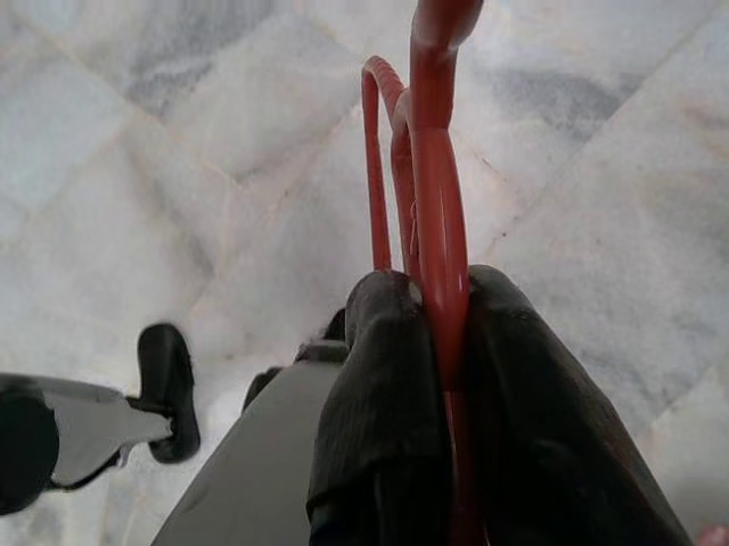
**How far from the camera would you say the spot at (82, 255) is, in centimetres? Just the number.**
67.4

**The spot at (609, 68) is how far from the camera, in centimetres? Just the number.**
63.0

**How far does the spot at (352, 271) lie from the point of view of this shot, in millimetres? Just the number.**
638

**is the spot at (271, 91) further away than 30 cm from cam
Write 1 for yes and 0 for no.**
1

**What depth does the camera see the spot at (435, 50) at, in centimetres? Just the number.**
7.6

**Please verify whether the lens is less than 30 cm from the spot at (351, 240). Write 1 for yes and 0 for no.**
0

